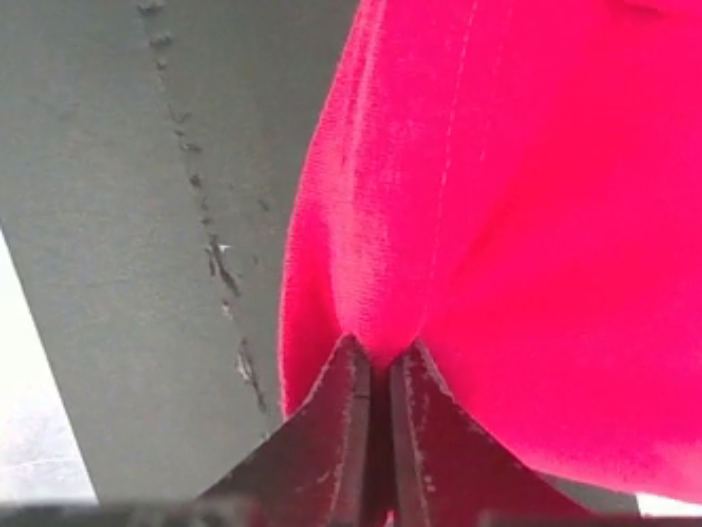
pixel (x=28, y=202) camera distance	10 in.
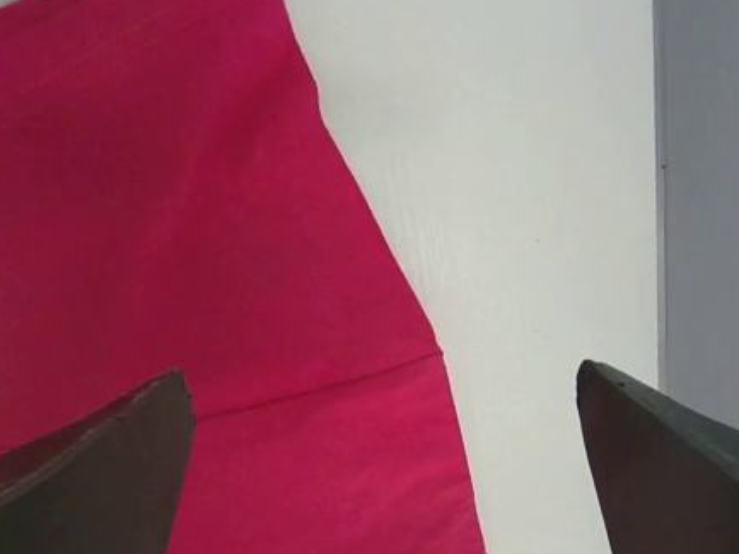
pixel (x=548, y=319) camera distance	14 in.
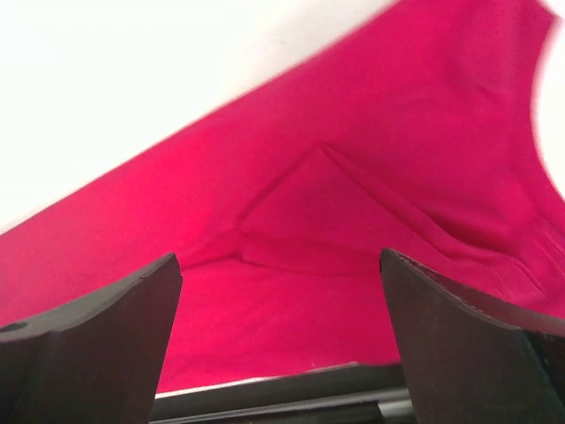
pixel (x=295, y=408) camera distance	13 in.
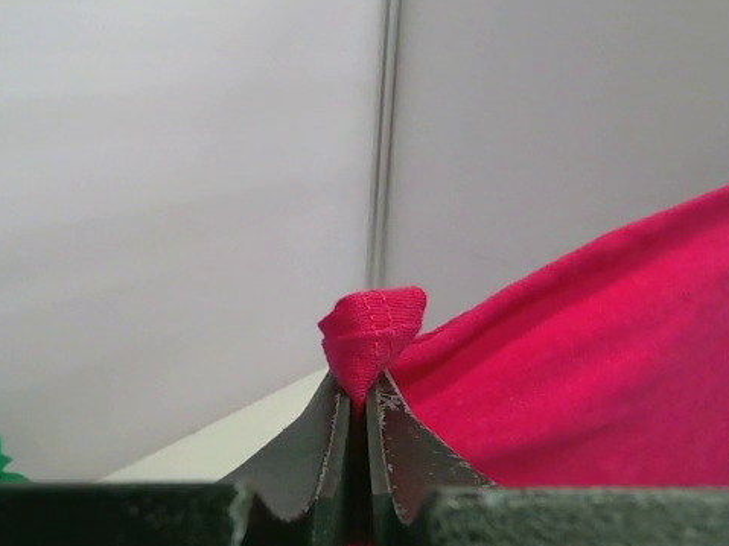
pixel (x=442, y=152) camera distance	43 in.
